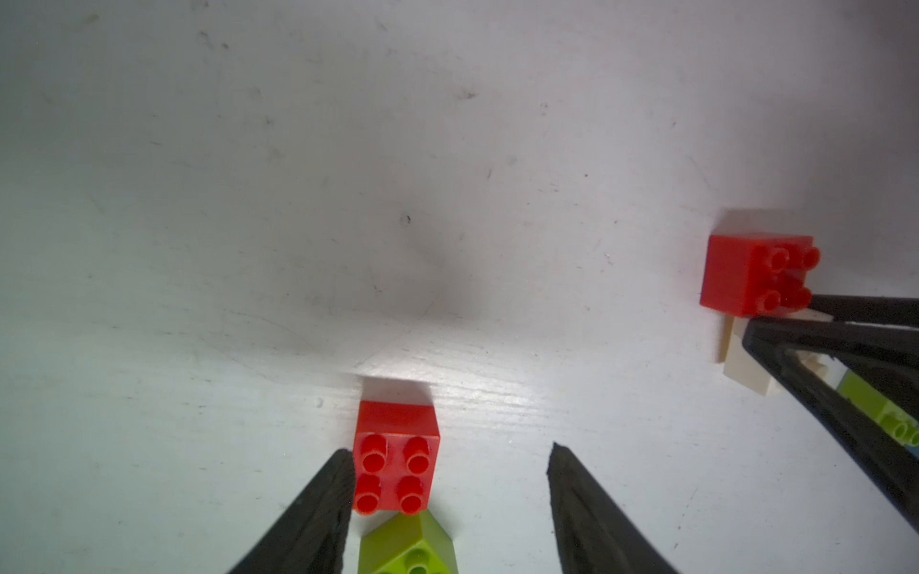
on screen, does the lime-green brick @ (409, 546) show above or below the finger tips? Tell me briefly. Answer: In the image, the lime-green brick @ (409, 546) is below the finger tips.
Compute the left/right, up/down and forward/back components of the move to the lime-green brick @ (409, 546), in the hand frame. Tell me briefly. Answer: Approximately 1.8 cm left, 6.2 cm down and 0.9 cm forward.
